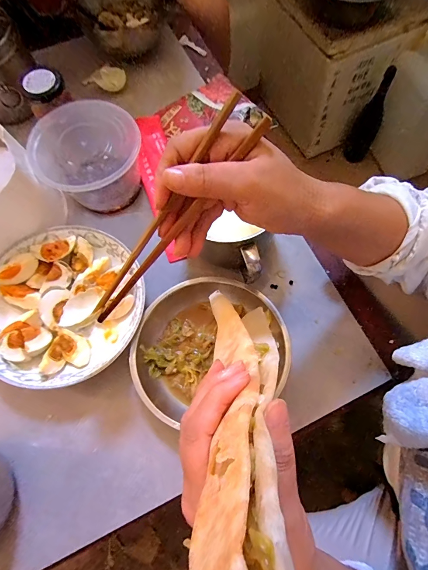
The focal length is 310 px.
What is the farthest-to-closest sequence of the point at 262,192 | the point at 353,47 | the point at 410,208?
the point at 353,47
the point at 410,208
the point at 262,192

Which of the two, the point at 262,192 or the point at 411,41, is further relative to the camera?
the point at 411,41

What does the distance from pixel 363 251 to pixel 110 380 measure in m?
0.341

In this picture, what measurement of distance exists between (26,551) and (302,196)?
47.4 cm

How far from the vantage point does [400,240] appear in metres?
0.295

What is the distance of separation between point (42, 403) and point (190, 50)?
2.184 feet

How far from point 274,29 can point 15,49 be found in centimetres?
74.1

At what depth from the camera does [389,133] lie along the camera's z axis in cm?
98.0

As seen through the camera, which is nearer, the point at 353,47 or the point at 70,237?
the point at 70,237

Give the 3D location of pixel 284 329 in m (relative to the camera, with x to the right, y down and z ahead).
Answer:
(0.089, 0.057, 0.376)

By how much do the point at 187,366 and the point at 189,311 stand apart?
0.076 metres

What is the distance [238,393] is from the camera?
17.5 cm

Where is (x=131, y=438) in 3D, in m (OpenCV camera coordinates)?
(-0.100, 0.189, 0.367)

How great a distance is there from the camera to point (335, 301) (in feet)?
1.368

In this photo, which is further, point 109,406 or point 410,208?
point 109,406

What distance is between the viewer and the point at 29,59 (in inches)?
22.01

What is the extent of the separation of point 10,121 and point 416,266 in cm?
65.6

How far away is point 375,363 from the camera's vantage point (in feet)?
1.253

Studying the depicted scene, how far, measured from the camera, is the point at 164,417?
13.54 inches

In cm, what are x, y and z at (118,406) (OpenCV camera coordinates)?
(-12.0, 15.6, 38.9)

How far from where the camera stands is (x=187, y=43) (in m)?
0.660

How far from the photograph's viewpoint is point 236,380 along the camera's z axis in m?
0.179

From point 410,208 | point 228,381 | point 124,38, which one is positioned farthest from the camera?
point 124,38
